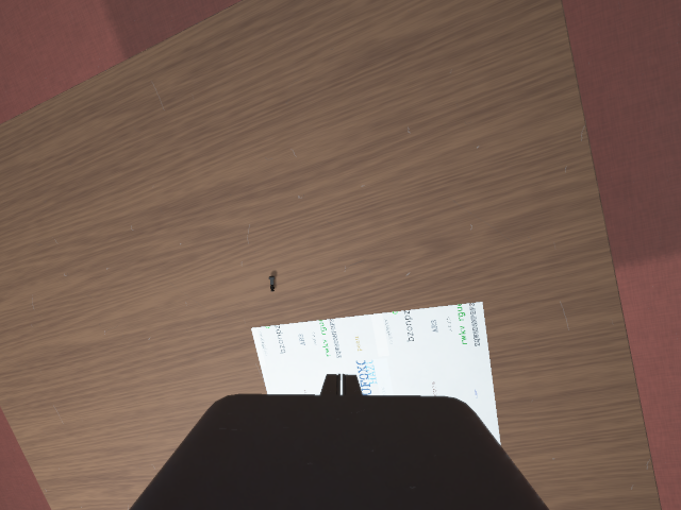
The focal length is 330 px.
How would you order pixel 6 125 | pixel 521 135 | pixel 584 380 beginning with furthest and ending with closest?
1. pixel 6 125
2. pixel 584 380
3. pixel 521 135

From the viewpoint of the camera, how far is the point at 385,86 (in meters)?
0.356

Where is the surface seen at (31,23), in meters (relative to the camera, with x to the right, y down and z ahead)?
(-1.061, -0.794, 1.128)

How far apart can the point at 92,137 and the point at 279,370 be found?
0.400m

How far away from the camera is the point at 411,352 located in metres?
0.410

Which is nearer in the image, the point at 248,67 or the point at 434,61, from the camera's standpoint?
the point at 434,61

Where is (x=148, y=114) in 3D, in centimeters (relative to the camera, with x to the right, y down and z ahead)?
(-24.2, -17.8, 41.4)

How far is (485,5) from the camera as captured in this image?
0.324 m

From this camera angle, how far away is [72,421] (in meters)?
0.548

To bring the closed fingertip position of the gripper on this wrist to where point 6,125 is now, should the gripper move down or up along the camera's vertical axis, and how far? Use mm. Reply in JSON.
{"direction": "up", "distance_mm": 242}

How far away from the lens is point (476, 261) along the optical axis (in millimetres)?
374

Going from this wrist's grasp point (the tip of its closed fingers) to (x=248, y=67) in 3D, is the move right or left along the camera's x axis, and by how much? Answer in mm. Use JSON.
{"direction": "left", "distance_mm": 107}

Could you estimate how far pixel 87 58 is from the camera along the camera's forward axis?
1114 millimetres

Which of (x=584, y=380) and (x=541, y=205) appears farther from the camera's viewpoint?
(x=584, y=380)

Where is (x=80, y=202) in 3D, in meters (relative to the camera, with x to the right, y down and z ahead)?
(-0.364, -0.074, 0.460)

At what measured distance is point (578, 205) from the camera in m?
0.343

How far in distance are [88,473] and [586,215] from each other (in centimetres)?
83.7

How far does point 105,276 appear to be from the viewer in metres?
0.477

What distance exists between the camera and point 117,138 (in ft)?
1.409

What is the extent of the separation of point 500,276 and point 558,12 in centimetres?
26.5

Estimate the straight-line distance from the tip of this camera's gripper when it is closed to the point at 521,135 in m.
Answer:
0.317

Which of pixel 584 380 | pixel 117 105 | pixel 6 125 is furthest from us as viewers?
pixel 6 125

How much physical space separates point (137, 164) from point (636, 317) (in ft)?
4.165

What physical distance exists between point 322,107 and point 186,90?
0.564ft

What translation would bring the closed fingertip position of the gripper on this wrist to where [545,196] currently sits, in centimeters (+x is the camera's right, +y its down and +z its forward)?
(21.6, -12.4, 18.4)

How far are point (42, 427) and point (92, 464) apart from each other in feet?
0.357
